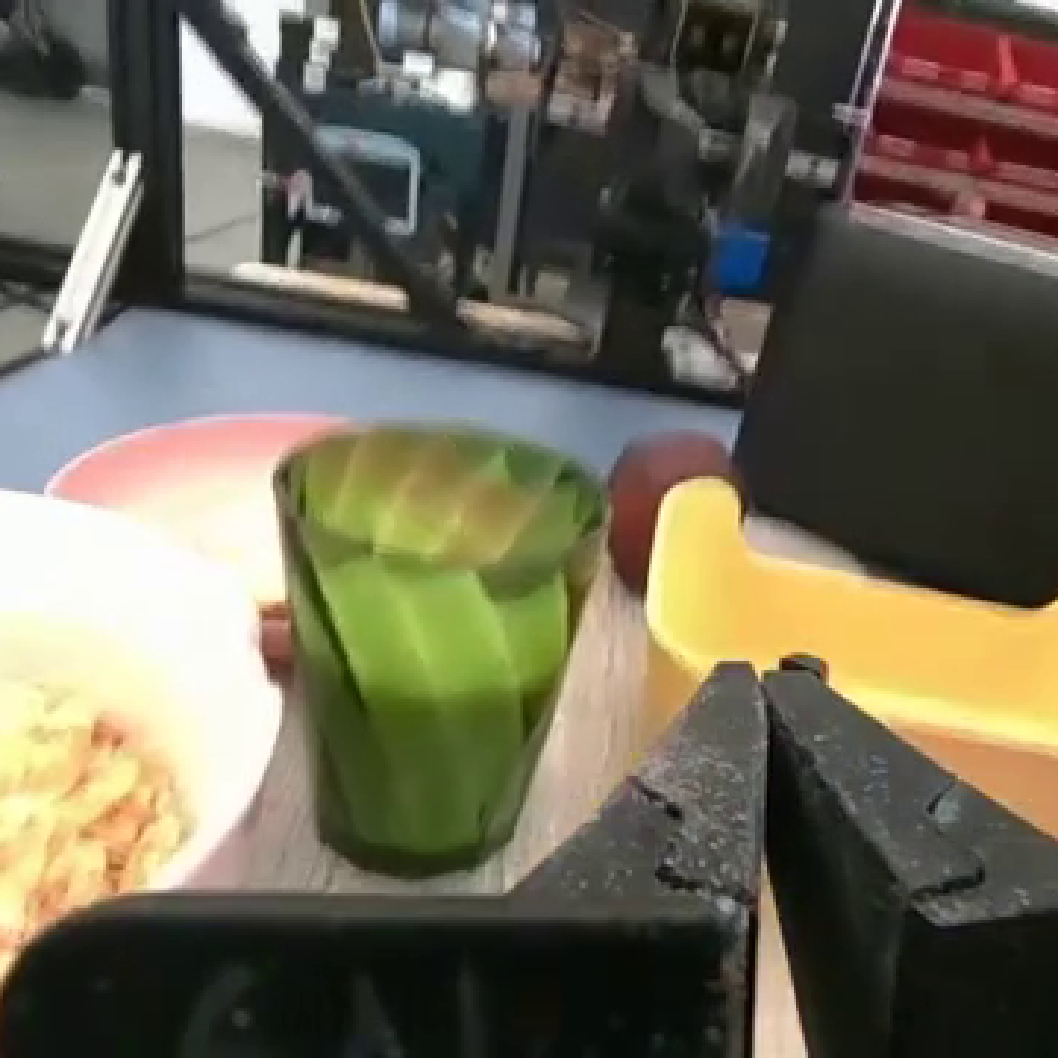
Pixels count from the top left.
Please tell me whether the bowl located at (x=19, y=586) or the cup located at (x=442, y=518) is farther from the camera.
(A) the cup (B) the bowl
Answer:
(A) the cup
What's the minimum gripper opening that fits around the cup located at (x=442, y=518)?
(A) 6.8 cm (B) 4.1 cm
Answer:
(A) 6.8 cm
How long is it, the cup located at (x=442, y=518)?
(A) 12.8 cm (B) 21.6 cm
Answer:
(A) 12.8 cm
